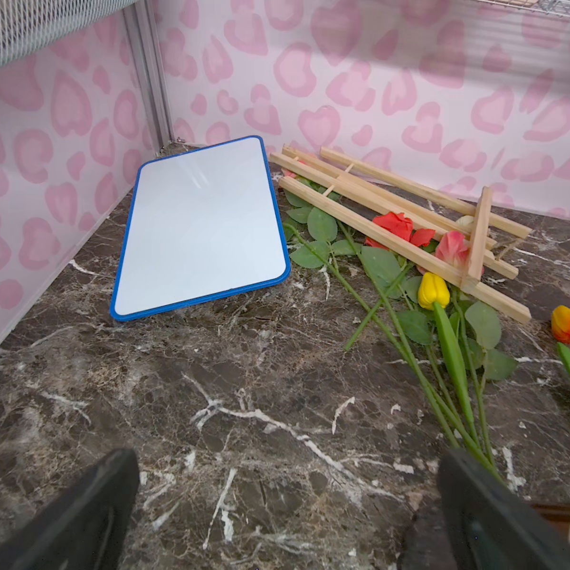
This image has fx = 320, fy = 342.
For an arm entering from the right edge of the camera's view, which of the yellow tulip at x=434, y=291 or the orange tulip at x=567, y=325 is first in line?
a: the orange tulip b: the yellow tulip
a
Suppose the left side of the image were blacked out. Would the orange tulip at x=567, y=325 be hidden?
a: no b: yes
a
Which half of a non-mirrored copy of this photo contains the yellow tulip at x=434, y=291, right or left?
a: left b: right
b
